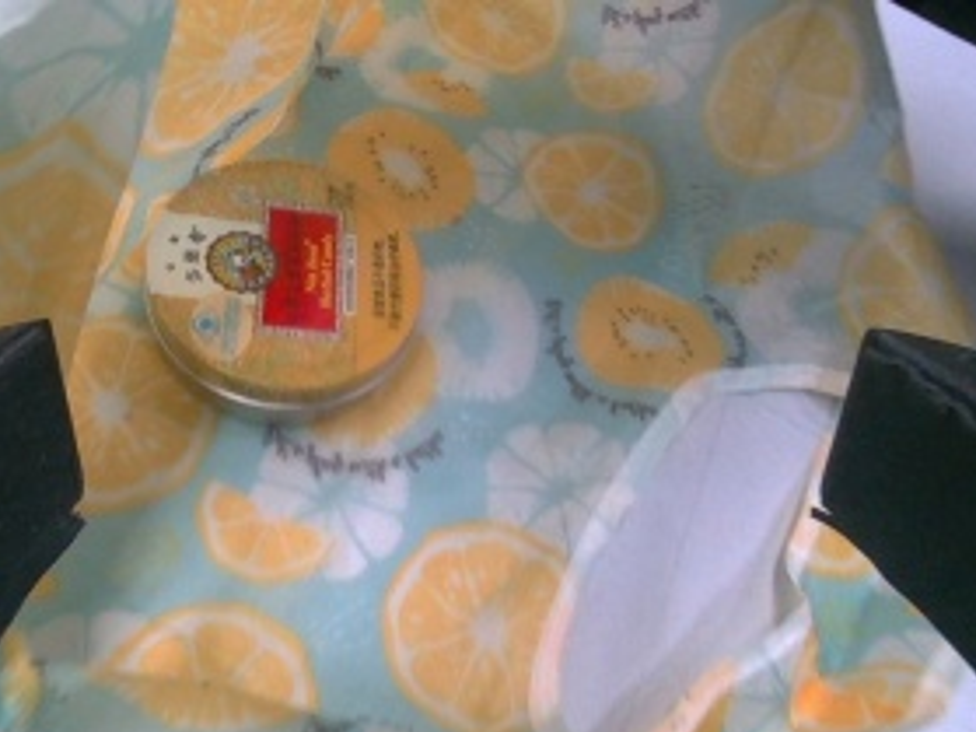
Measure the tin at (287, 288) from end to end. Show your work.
Actual size ≈ 6.9 cm
Edge pixels: (145, 288), (421, 288)
Apparent size = 421 - 145 = 276 px
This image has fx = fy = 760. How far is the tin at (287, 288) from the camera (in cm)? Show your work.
Distance = focal length · actual size / apparent size = 760 · 6.9 / 276 = 19.0 cm
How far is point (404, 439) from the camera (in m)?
0.20
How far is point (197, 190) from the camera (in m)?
0.20
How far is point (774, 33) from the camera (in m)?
0.23
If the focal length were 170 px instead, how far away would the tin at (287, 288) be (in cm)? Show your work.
Distance = focal length · actual size / apparent size = 170 · 6.9 / 276 = 4.2 cm
